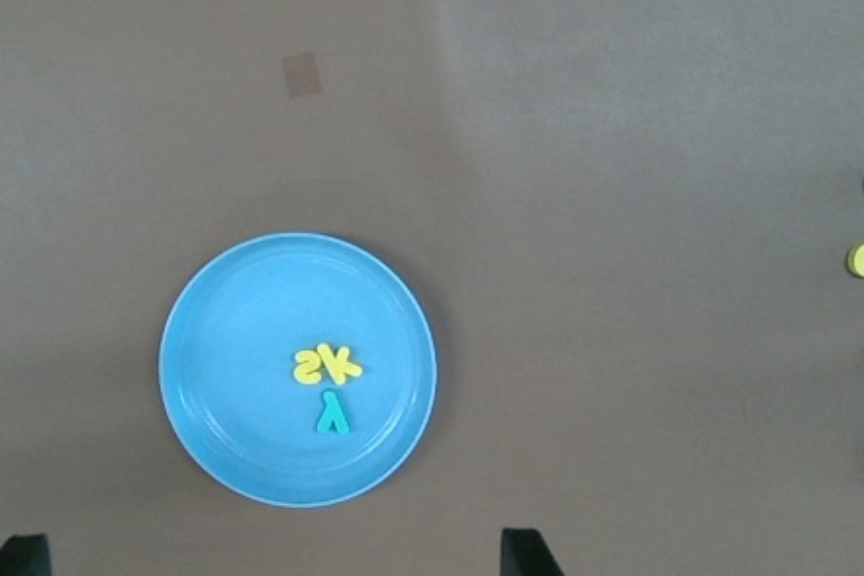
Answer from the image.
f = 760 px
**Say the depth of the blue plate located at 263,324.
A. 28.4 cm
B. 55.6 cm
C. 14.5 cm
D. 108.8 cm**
B.

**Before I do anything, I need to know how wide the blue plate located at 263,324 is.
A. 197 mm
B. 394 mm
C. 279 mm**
A.

